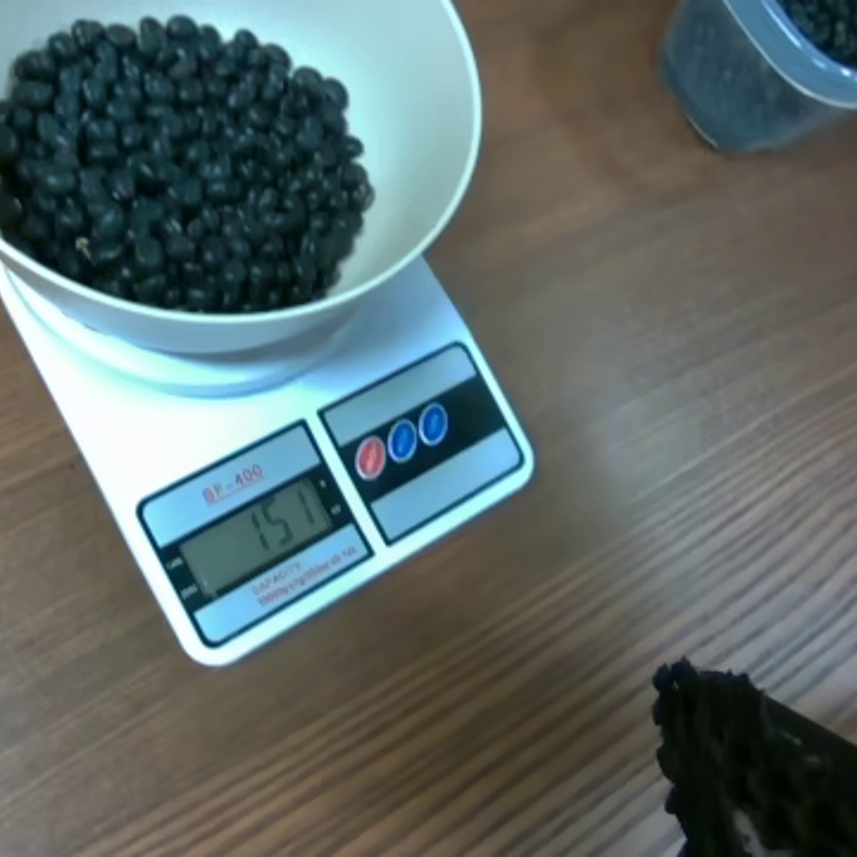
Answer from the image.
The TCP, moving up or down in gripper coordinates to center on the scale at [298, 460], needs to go 6 cm down.
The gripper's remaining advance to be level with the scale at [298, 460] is 17 cm.
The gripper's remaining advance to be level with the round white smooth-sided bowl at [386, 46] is 23 cm.
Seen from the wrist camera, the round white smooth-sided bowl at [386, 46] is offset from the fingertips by 2 cm right.
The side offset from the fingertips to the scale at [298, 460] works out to 1 cm left.
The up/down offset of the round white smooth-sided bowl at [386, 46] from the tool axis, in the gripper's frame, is 7 cm up.
